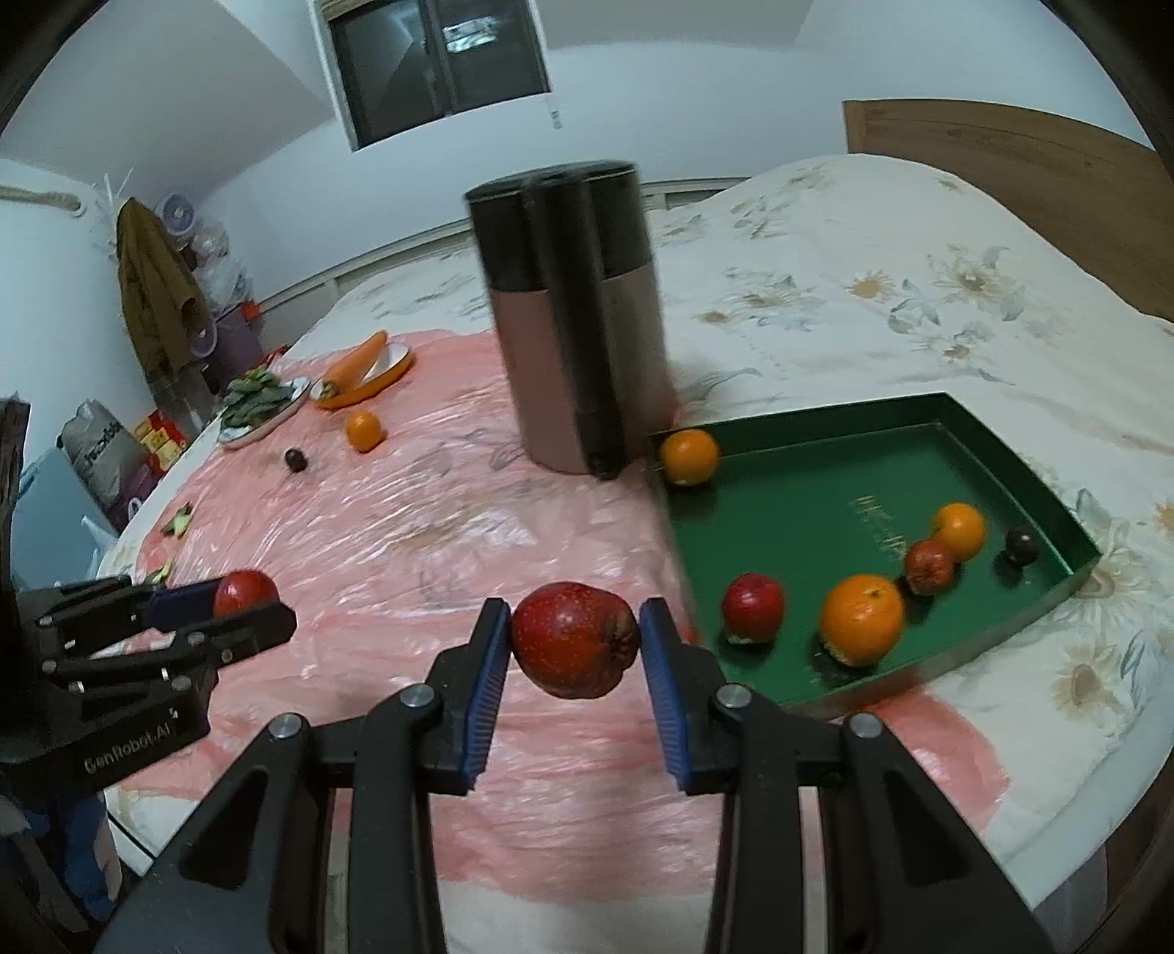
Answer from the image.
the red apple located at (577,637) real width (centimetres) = 3.1
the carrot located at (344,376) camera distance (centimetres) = 56.0
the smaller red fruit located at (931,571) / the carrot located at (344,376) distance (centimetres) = 66.9
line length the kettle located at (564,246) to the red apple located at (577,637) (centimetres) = 19.1
